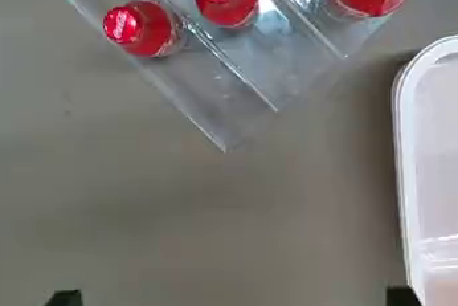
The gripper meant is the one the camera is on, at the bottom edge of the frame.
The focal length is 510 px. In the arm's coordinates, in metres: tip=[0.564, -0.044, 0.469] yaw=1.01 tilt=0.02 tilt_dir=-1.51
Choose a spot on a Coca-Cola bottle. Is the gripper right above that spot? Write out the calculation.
Coca-Cola bottle: pixel (147, 29)
Where the gripper would land: (269, 107)
Offset right in the picture ≈ -0.093 m
Offset up in the picture ≈ 0.088 m
Picture right, in the arm's axes = (cos(yaw), sin(yaw)) = (cos(1.01), sin(1.01)) = (0.532, 0.847)
Picture up, in the arm's axes = (-sin(yaw), cos(yaw)) = (-0.847, 0.532)
Move = offset right · picture right + offset up · picture up = -0.093 · (0.532, 0.847) + 0.088 · (-0.847, 0.532) = (-0.124, -0.032) m
Target = tip + move = (0.564, -0.044) + (-0.124, -0.032) = (0.440, -0.076) m
Distance to move = √((-0.124)² + (-0.032)²) = 0.128 m
Lined up (within 0.02 m)? 0.128 ≥ 0.02, so no
